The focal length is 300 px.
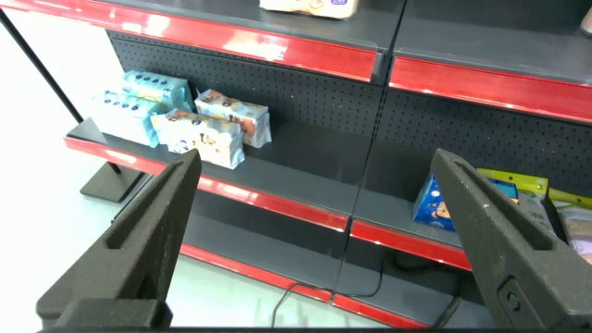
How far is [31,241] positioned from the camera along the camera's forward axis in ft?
3.630

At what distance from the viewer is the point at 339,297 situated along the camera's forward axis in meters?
0.886

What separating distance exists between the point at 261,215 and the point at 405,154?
0.512 m

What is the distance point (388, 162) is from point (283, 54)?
0.448 meters

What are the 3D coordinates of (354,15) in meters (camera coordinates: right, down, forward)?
(0.089, -0.231, 0.449)

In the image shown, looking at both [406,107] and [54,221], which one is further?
[54,221]

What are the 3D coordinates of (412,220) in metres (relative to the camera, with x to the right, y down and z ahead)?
(0.253, 0.109, 0.655)

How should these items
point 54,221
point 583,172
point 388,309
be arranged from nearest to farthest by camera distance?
1. point 583,172
2. point 388,309
3. point 54,221

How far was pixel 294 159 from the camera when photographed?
762 millimetres

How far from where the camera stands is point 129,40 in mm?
856

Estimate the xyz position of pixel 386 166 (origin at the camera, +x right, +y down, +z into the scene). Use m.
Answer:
(0.226, -0.011, 0.754)

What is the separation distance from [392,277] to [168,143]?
2.419 feet

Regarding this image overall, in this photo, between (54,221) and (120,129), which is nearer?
(120,129)

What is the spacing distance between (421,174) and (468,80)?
1.337 feet

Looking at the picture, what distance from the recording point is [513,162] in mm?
717

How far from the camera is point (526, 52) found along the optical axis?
1.254 ft

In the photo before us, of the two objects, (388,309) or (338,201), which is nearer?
(338,201)

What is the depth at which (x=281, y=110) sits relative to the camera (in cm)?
86.3

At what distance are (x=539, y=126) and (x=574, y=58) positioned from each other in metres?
0.318

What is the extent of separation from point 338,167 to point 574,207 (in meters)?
0.522

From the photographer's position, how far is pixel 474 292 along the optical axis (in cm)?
88.2

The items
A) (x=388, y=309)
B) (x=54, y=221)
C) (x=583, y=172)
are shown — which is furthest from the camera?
(x=54, y=221)

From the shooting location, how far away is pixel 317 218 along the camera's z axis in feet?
2.248
